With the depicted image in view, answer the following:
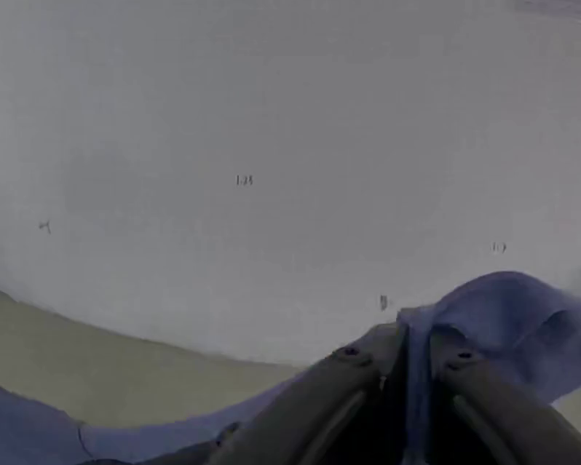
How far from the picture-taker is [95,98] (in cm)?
95.1

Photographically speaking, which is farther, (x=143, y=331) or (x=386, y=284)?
(x=143, y=331)

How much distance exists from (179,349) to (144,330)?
4.83 inches

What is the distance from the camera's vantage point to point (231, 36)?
0.840 metres

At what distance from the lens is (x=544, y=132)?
780 millimetres

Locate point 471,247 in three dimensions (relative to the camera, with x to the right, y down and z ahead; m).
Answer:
(0.418, 0.045, 0.907)

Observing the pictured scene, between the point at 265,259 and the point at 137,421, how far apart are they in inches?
19.00

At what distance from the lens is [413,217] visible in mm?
906

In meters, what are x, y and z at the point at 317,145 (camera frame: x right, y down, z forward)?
(0.055, -0.188, 0.889)

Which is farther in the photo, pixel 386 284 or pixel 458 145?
pixel 386 284

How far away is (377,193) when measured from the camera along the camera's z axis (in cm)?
90.1

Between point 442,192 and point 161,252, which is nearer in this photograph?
point 442,192

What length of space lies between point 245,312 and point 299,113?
51.6 cm

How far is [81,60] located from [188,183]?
0.421 meters

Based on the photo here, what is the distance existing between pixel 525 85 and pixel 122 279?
112.5 centimetres

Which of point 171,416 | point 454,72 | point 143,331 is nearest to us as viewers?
point 454,72

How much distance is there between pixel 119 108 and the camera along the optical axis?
37.24 inches

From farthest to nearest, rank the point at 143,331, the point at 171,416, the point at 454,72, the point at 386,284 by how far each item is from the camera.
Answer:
the point at 143,331 > the point at 386,284 > the point at 171,416 > the point at 454,72

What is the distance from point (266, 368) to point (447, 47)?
0.883 metres

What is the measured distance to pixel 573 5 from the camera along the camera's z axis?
0.660 meters

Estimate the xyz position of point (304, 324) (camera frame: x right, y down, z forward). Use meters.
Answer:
(0.028, 0.232, 1.051)

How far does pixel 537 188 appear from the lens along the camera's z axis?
2.717ft

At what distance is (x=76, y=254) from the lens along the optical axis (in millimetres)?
1118
